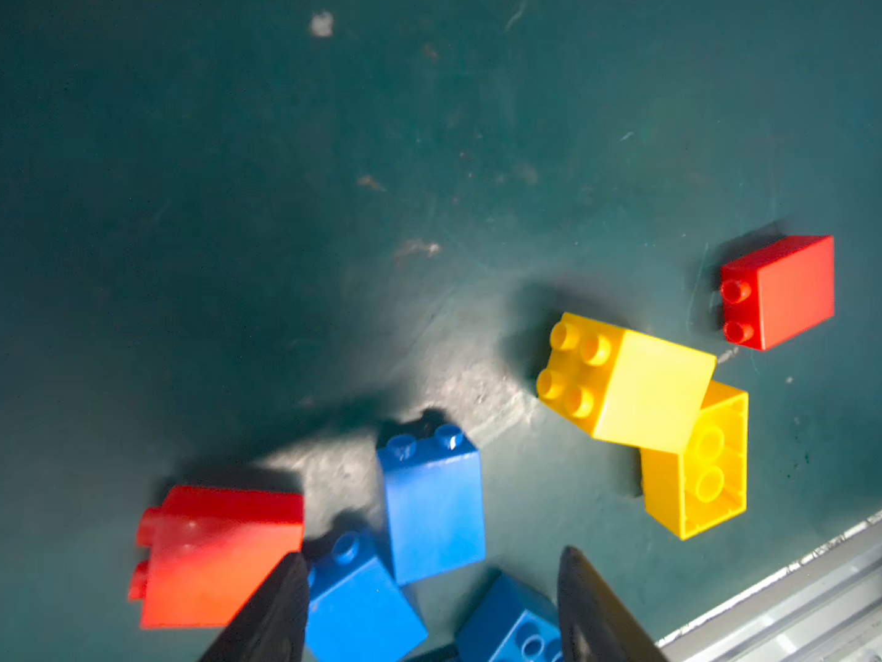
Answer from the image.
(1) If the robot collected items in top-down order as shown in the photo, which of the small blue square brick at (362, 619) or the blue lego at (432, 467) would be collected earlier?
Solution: the blue lego
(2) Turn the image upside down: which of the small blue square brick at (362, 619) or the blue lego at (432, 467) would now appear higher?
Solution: the small blue square brick
